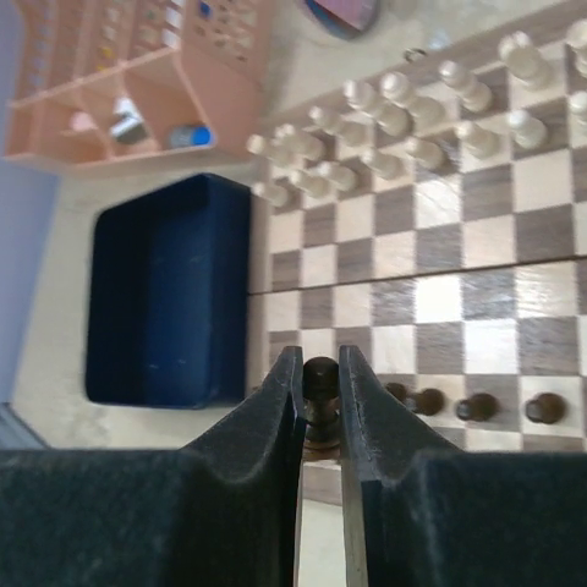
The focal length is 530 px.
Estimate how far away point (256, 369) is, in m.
0.398
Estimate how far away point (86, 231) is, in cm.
64.1
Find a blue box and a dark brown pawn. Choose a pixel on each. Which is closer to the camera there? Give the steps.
Blue box: pixel (164, 361), depth ≈ 50.8 cm
Dark brown pawn: pixel (546, 409), depth ≈ 26.2 cm
Comparison: 26.2 < 50.8
Closer to the camera: dark brown pawn
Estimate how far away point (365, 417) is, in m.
0.092
